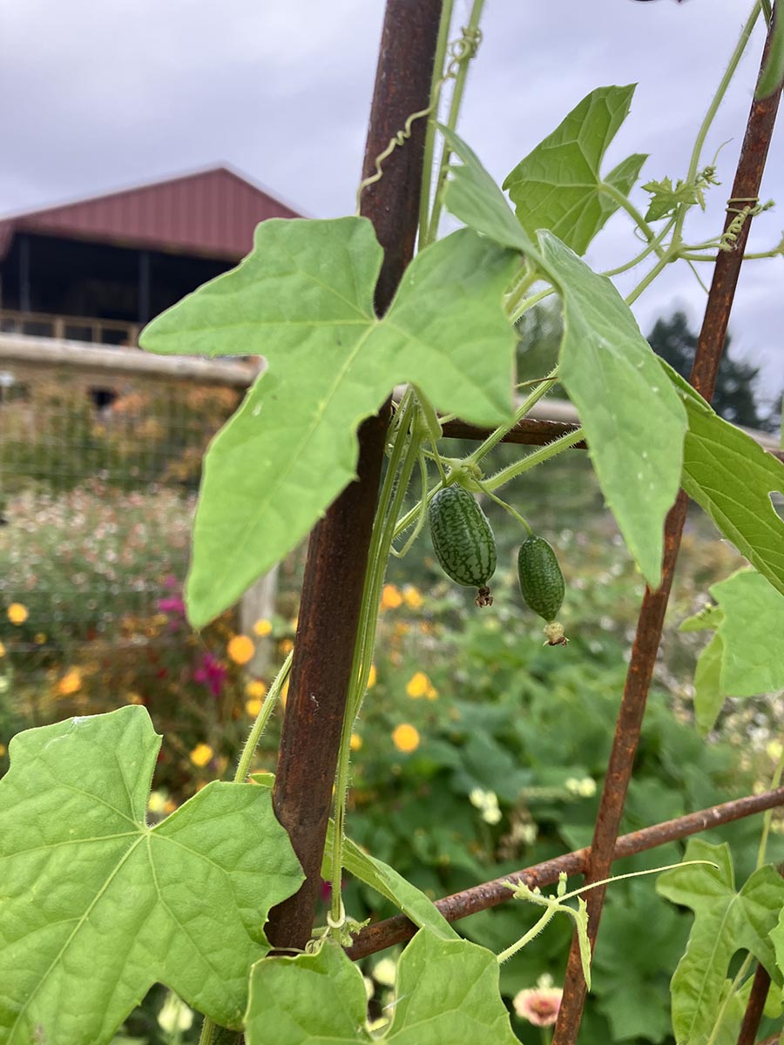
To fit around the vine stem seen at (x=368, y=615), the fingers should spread 0.3 cm.
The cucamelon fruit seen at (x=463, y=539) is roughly 1.4 cm across.
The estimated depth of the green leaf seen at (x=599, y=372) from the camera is 20.0 cm.
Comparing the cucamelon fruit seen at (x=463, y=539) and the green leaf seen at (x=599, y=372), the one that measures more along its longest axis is the green leaf.
